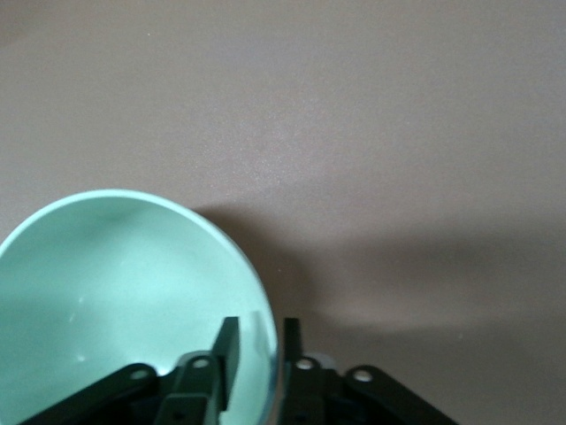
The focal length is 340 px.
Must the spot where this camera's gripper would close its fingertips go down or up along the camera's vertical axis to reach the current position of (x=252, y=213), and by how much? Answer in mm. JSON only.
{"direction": "up", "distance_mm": 60}

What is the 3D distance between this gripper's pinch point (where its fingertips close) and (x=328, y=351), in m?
0.04

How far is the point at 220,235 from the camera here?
0.474ft

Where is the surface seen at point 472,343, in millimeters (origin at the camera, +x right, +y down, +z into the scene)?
(91, 63, 165)

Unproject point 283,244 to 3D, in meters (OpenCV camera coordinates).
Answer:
(-0.001, 0.017, 0.185)

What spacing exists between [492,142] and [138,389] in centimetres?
17.7

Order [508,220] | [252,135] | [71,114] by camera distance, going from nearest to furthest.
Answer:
[508,220]
[252,135]
[71,114]

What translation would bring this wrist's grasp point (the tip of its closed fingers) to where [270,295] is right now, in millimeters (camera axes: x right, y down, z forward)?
(3, -15, 24)

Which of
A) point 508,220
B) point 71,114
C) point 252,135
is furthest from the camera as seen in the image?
point 71,114

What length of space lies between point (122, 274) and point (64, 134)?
0.10 m

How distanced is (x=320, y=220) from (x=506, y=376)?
4.57 inches

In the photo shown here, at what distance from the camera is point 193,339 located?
18.4 centimetres

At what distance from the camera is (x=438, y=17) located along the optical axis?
16.5 cm

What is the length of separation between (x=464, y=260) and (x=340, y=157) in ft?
0.26

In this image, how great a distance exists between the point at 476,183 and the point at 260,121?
0.11m

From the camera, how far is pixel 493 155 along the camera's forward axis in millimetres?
161

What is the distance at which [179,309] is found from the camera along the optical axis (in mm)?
185

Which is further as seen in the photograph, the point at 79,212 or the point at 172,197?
the point at 172,197

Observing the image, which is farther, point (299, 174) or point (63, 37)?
point (63, 37)

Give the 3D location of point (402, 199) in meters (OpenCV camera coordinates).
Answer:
(0.059, -0.007, 0.171)

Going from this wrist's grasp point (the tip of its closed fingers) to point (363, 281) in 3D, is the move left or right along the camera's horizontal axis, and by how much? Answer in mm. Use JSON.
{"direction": "right", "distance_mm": 51}

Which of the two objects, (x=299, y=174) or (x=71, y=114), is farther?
(x=71, y=114)

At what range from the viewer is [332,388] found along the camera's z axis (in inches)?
4.36

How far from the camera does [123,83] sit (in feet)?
0.67

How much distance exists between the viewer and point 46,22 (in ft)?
0.71

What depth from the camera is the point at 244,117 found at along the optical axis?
7.41 inches

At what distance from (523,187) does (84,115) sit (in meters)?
0.25
